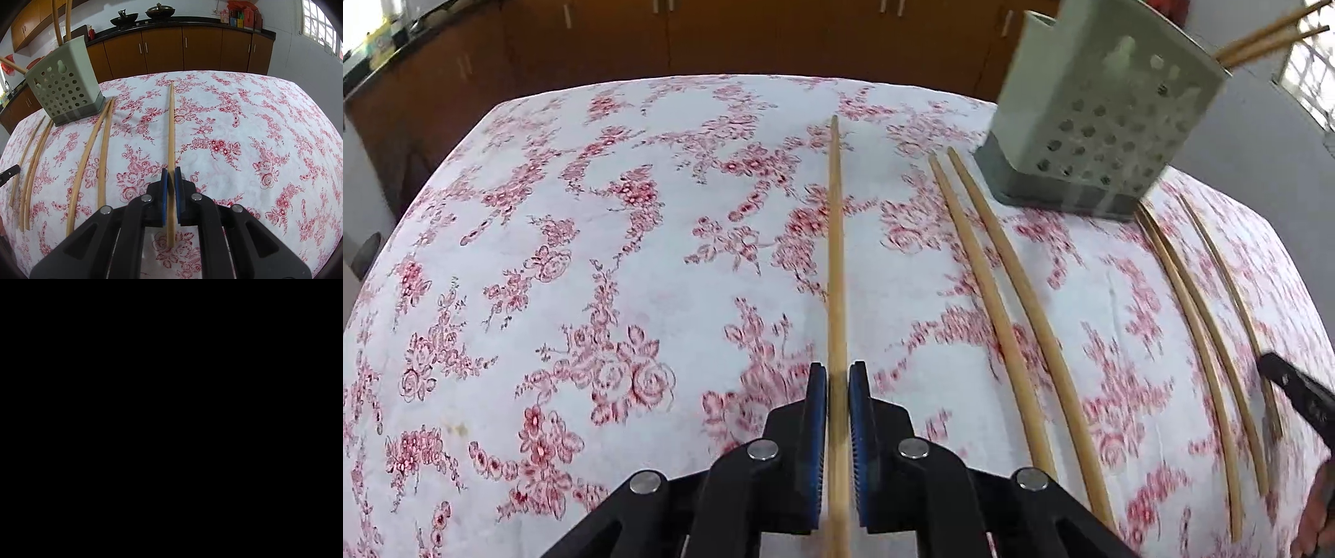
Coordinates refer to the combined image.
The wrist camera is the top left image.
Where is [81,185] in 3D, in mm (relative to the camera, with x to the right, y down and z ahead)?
(-106, 54, 123)

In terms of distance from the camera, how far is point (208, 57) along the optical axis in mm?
1127

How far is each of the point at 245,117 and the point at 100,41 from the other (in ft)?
4.49

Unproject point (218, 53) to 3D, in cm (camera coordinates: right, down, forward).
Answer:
(49.6, -90.1, 108.4)

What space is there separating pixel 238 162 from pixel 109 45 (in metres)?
1.37

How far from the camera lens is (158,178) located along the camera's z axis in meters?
0.13

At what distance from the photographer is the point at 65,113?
0.19 m

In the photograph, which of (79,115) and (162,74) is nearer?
(79,115)

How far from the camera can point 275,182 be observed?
4.27 inches

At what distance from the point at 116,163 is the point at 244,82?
319 mm

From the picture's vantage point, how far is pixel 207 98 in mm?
213

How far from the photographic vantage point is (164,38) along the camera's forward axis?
953 millimetres

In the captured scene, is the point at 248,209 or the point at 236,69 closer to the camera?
the point at 248,209

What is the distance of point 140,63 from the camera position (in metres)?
1.12

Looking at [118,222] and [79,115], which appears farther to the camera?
[79,115]

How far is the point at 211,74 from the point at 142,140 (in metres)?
0.24

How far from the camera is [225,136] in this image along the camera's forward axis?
158mm
